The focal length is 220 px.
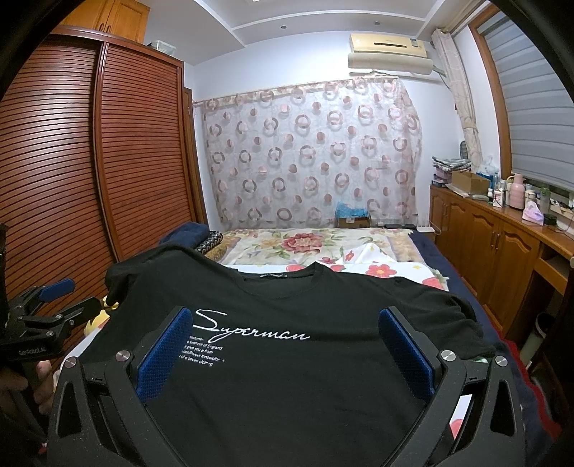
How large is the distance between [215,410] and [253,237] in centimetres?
135.0

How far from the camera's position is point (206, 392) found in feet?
0.713

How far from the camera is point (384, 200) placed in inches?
77.74

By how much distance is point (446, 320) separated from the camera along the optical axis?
0.270 meters

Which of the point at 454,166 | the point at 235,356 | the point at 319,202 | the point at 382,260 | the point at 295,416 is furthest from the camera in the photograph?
the point at 319,202

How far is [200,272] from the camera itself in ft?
1.465

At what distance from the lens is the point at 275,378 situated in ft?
0.777

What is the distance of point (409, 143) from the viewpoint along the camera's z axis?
171.3 cm

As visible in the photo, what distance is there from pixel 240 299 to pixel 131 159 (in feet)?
3.254

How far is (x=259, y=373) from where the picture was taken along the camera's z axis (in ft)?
0.810

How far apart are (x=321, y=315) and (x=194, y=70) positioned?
9.303 ft

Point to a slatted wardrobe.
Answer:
[72,162]

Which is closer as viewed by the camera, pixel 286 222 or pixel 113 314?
pixel 113 314

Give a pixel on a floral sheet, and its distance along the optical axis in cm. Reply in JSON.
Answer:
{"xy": [316, 244], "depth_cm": 131.5}

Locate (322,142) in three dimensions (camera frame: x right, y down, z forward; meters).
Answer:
(0.351, -0.974, 1.931)

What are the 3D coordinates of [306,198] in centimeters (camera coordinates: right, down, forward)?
(20.6, -46.1, 215.2)

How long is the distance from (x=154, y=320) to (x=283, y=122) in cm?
208.3

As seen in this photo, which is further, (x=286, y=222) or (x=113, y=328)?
(x=286, y=222)

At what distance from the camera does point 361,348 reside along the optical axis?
0.868ft
